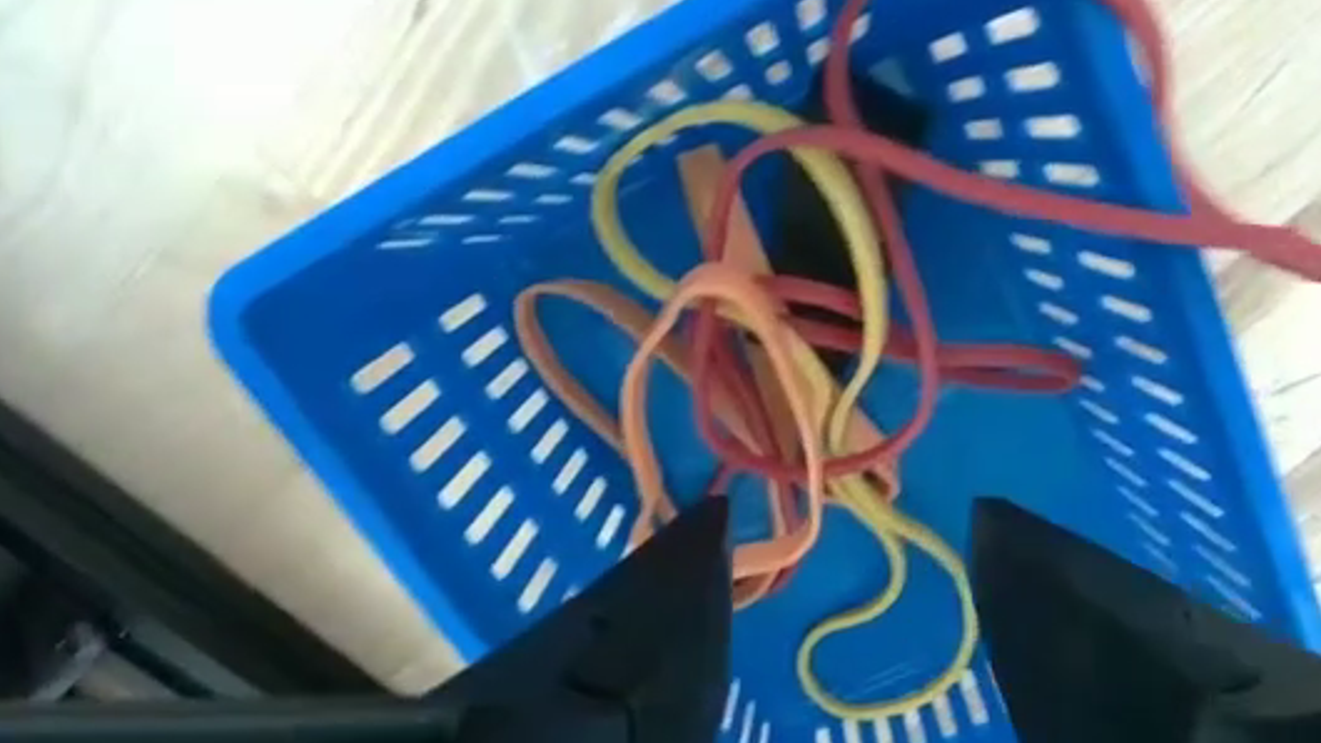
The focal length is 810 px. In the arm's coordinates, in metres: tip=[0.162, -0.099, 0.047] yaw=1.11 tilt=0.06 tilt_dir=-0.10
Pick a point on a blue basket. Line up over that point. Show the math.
Blue basket: pixel (365, 340)
Going straight down, the gripper lands at: (837, 431)
Error right in the image ≈ -0.070 m
Error up in the image ≈ 0.021 m
Image right, in the arm's axes = (cos(yaw), sin(yaw)) = (cos(1.11), sin(1.11)) = (0.445, 0.896)
Image up, in the arm's axes = (-sin(yaw), cos(yaw)) = (-0.896, 0.445)
Move = error right × image right + error up × image up = -0.070 × (0.445, 0.896) + 0.021 × (-0.896, 0.445) = (-0.050, -0.053) m
Goal = tip + move = (0.162, -0.099) + (-0.050, -0.053) = (0.112, -0.152) m
Length of the move = √((-0.050)² + (-0.053)²) = 0.073 m
Lined up before moving (within 0.02 m)? 0.073 ≥ 0.02, so no
